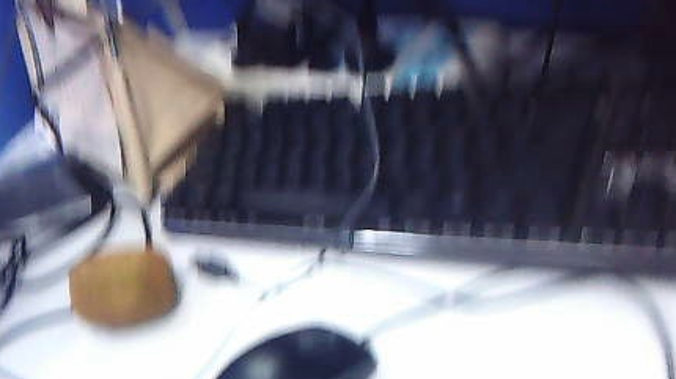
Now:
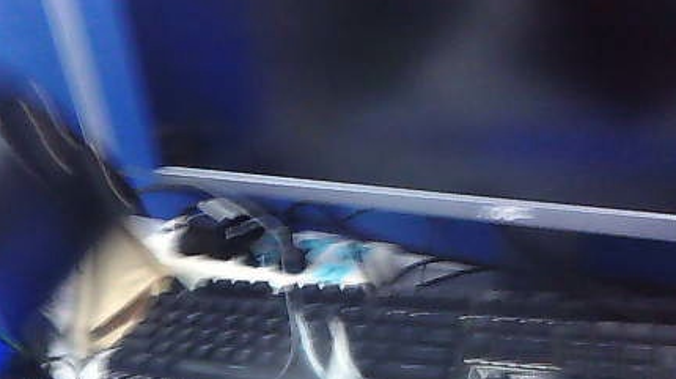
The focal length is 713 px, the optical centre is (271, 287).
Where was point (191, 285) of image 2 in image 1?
[257, 102]
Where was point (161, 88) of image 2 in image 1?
out of view
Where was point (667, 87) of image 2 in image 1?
out of view
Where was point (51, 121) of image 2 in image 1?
moved
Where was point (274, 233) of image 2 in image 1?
[353, 24]
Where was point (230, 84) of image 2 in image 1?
out of view
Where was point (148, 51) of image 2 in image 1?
out of view
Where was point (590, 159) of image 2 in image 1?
out of view
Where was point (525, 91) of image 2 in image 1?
out of view
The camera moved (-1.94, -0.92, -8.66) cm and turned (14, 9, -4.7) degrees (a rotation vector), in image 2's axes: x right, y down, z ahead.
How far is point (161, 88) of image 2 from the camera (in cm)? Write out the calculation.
In image 1: out of view, so can't triangulate
Depth by eye ≈ 59.2 cm
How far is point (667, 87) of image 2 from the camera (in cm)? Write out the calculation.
In image 1: out of view, so can't triangulate
Depth by eye ≈ 39.3 cm
